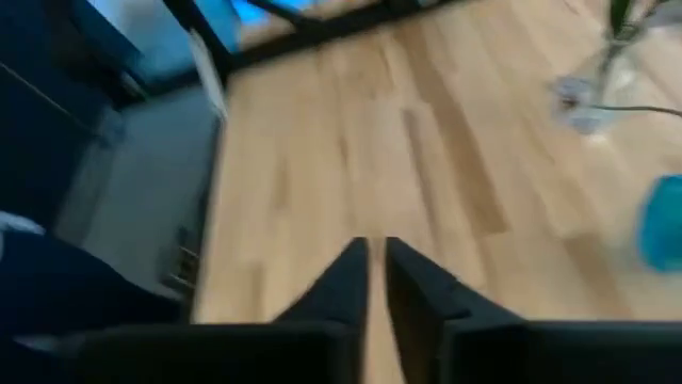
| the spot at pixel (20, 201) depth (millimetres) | 1790 |
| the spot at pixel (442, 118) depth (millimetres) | 505 |
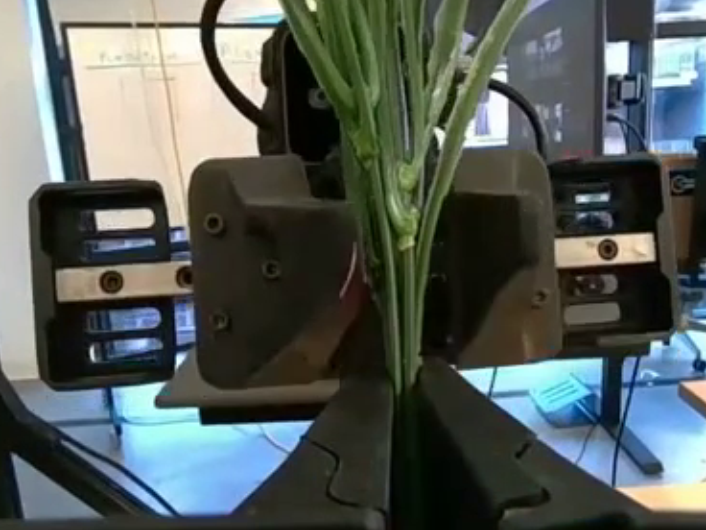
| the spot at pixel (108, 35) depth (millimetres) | 2742 |
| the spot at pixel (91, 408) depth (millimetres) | 3091 |
